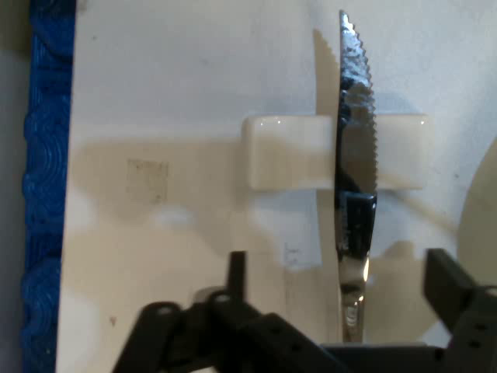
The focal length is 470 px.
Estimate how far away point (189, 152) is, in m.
0.22
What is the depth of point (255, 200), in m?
0.22
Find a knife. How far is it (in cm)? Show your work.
Pixel: (356, 127)
Edges: (335, 176), (376, 176)
Apparent span = 376 − 335 = 41 px
Actual span ≈ 1.7 cm
Distance from the camera = focal length × actual span / apparent span = 470 × 1.7 / 41 = 19.5 cm
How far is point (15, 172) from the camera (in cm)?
48.6
